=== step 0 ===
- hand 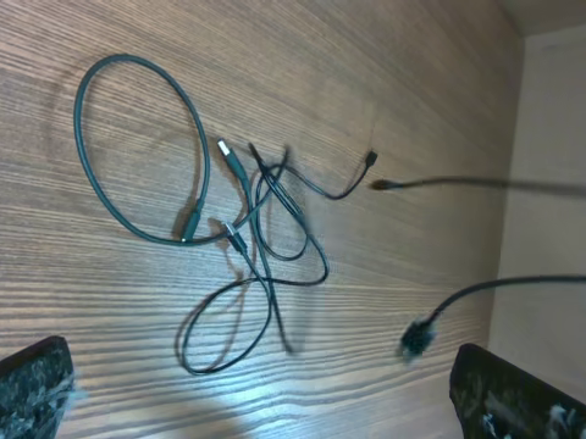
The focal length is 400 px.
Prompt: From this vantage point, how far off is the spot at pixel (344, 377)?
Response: 47.5 cm.

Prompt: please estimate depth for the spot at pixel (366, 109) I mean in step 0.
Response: 47.1 cm.

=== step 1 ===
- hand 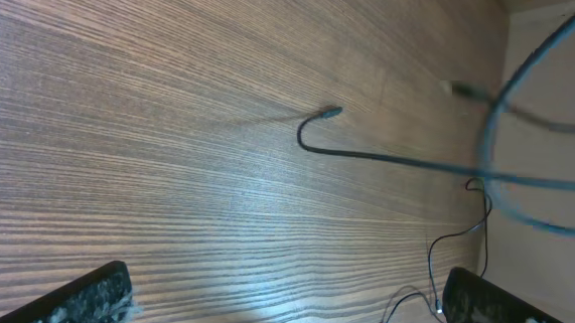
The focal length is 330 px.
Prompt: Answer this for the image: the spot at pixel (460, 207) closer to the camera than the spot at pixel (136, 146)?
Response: Nope.

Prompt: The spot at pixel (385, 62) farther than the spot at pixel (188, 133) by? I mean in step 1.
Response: 18.0 cm.

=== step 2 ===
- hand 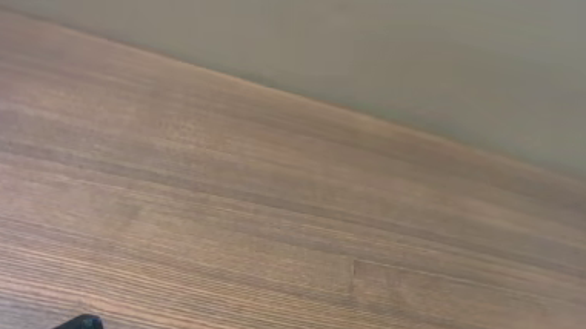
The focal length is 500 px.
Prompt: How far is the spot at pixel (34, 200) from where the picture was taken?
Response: 35.7 cm.

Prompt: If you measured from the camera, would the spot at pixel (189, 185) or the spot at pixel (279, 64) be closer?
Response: The spot at pixel (189, 185).

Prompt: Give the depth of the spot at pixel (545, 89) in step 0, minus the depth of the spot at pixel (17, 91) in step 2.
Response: 33.8 cm.

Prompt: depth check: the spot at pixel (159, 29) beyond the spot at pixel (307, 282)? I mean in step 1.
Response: Nope.

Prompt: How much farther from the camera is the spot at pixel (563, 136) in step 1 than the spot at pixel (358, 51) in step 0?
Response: 23.0 cm.

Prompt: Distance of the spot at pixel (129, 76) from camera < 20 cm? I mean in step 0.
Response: Nope.

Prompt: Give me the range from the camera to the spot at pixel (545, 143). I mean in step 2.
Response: 64.4 cm.

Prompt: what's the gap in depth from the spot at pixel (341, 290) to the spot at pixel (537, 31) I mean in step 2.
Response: 21.6 cm.

